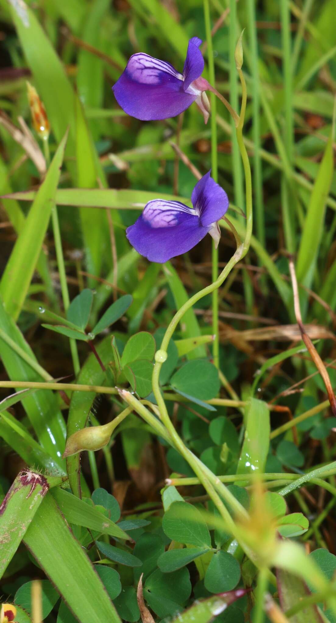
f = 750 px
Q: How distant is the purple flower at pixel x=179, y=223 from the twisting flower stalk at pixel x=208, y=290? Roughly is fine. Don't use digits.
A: One centimetre
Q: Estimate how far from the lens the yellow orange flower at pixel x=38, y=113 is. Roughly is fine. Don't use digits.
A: Thirteen centimetres
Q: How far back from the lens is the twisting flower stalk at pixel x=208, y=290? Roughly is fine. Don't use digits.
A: Nine centimetres
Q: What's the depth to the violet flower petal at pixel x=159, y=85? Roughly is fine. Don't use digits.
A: Nine centimetres
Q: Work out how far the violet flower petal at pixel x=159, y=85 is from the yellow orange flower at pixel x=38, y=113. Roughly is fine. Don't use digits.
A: Five centimetres
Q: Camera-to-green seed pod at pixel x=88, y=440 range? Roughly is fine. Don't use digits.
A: Nine centimetres
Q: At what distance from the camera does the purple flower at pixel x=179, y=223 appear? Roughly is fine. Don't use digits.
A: Nine centimetres
